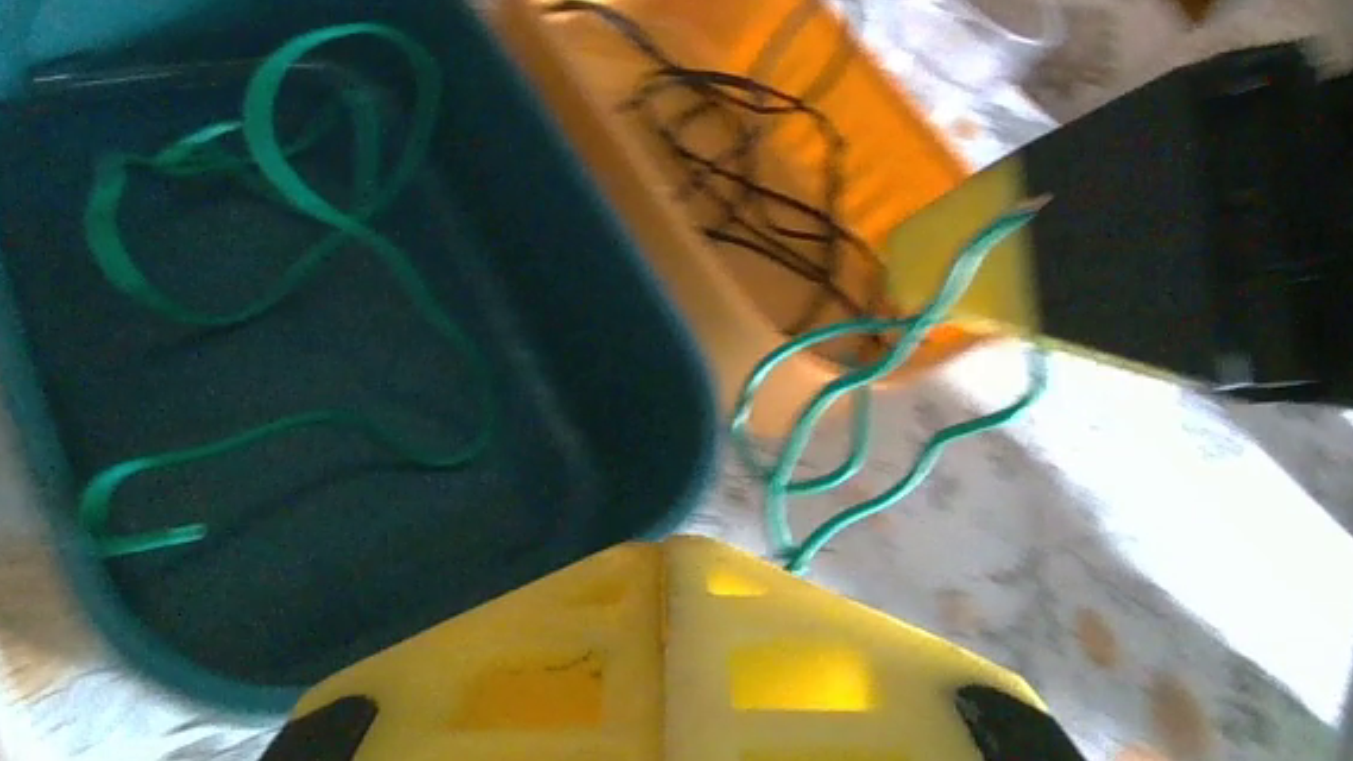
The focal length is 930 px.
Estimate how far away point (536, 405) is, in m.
0.308
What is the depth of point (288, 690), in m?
0.173
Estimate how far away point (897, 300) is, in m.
0.198
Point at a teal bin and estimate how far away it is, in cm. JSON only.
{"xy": [77, 34], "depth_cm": 29.5}
